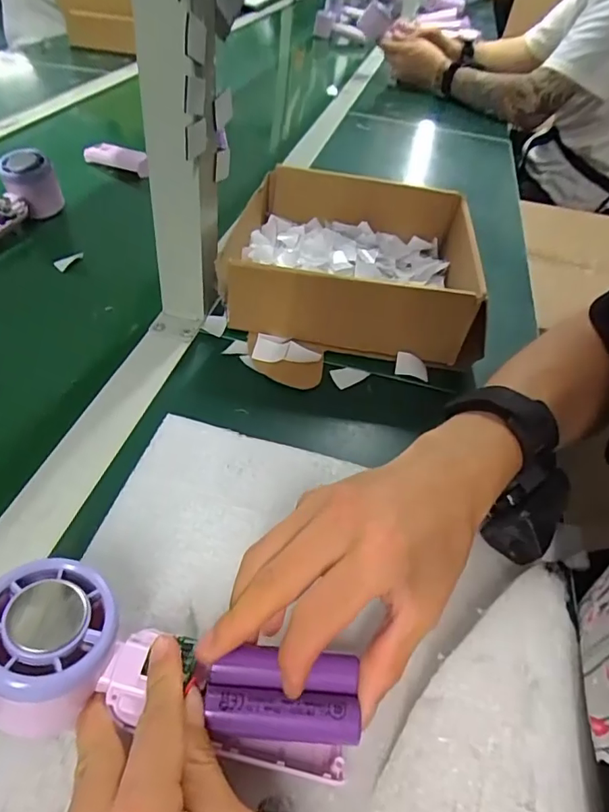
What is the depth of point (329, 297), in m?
0.45
